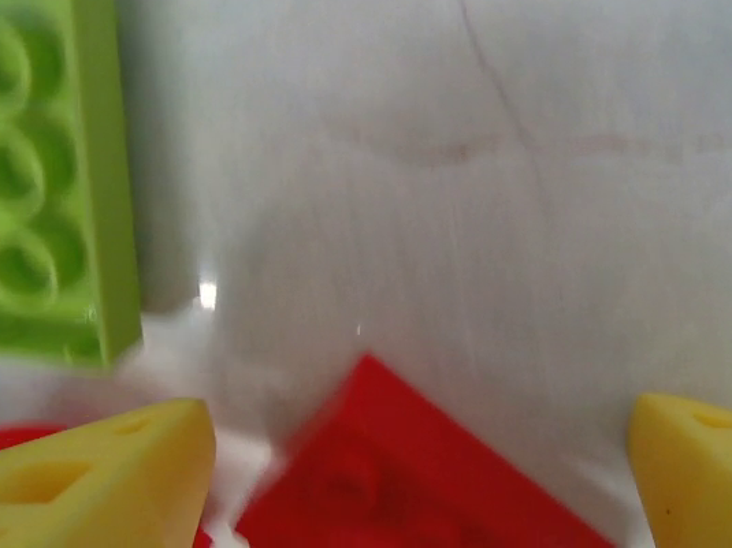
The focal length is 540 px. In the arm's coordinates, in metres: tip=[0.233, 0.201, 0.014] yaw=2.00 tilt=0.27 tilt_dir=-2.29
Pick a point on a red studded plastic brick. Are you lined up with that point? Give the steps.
Red studded plastic brick: pixel (385, 473)
Where the gripper would land: (419, 424)
Gap right in the image ≈ -0.004 m
Gap up in the image ≈ -0.001 m
Image right, in the arm's axes = (cos(yaw), sin(yaw)) = (cos(2.00), sin(2.00)) = (-0.416, 0.909)
Image up, in the arm's axes = (-sin(yaw), cos(yaw)) = (-0.909, -0.416)
Move = gap right · image right + gap up · image up = -0.004 · (-0.416, 0.909) + (-0.001) · (-0.909, -0.416) = (0.003, -0.003) m
New position = tip + move = (0.233, 0.201) + (0.003, -0.003) = (0.236, 0.198) m
Distance to move = √(0.003² + (-0.003)²) = 0.004 m
Lined up (within 0.02 m)? 0.004 < 0.02, so yes
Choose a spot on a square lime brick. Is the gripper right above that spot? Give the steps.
Square lime brick: pixel (59, 301)
Where the gripper would land: (419, 424)
Gap right in the image ≈ -0.060 m
Gap up in the image ≈ 0.022 m
Image right, in the arm's axes = (cos(yaw), sin(yaw)) = (cos(2.00), sin(2.00)) = (-0.416, 0.909)
Image up, in the arm's axes = (-sin(yaw), cos(yaw)) = (-0.909, -0.416)
Move = gap right · image right + gap up · image up = -0.060 · (-0.416, 0.909) + 0.022 · (-0.909, -0.416) = (0.005, -0.064) m
New position = tip + move = (0.233, 0.201) + (0.005, -0.064) = (0.238, 0.137) m
Distance to move = √(0.005² + (-0.064)²) = 0.064 m
Lined up (within 0.02 m)? 0.064 ≥ 0.02, so no
